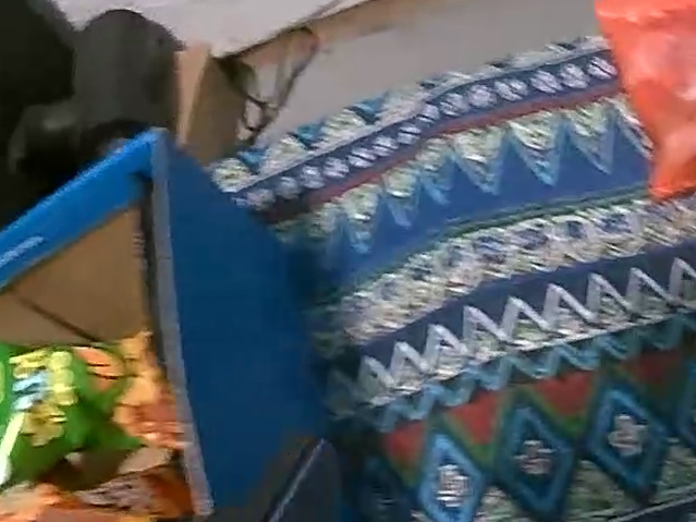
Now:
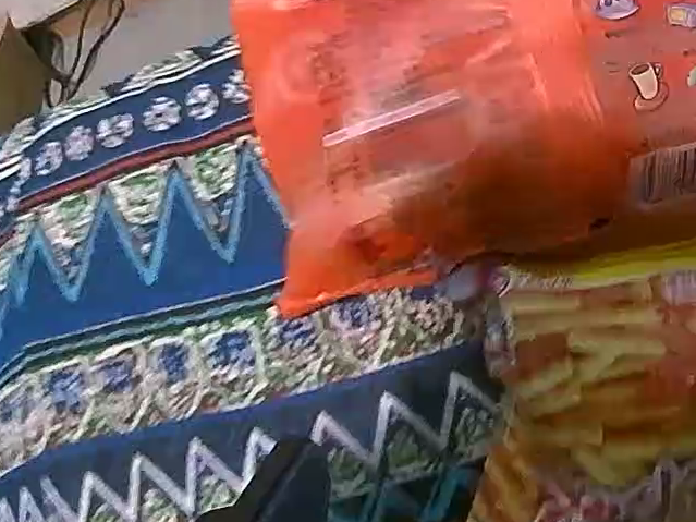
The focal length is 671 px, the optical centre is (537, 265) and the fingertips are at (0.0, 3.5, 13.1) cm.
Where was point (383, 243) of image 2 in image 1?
out of view
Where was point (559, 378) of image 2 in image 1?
out of view
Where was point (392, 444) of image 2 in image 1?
out of view
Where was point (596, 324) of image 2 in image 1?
out of view
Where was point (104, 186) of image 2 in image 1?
[505, 124]
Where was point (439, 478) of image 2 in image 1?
out of view
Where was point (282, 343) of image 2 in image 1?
[649, 220]
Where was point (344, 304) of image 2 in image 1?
[684, 197]
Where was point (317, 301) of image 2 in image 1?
[674, 191]
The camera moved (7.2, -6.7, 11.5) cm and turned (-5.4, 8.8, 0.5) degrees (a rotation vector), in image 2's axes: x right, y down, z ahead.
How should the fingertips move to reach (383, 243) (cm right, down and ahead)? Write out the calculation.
Match in image 1: out of view, so can't triangulate
Depth ≈ 16.0 cm
Right of the camera = (x - centre x) × depth / focal length = (383 - 537) × 16.0 / 671 = -3.7 cm
Down from the camera = (y - centre y) × depth / focal length = (243 - 265) × 16.0 / 671 = -0.5 cm
From the fingertips = (right, down, depth) - fingertips = (-3.7, -0.5, 16.0) - (0.0, 3.5, 13.1) = (-3.7, -4.0, 2.9) cm
Is that point where the fingertips would close? no
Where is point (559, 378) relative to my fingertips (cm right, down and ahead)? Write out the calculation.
Match in image 1: out of view, so can't triangulate
Depth ≈ 12.8 cm
Right of the camera = (x - centre x) × depth / focal length = (559 - 537) × 12.8 / 671 = 0.4 cm
Down from the camera = (y - centre y) × depth / focal length = (378 - 265) × 12.8 / 671 = 2.2 cm
From the fingertips = (right, down, depth) - fingertips = (0.4, 2.2, 12.8) - (0.0, 3.5, 13.1) = (0.4, -1.3, -0.3) cm
Is that point where the fingertips would close? maybe
